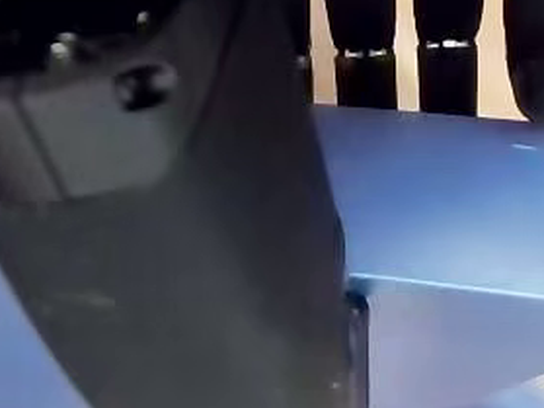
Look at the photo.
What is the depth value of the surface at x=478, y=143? approximately 11.6 centimeters
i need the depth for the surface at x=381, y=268 approximately 10.5 centimeters
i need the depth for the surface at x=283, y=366 approximately 8.5 centimeters
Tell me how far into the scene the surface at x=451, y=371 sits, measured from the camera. approximately 14.3 centimeters
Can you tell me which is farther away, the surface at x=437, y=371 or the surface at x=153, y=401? the surface at x=437, y=371
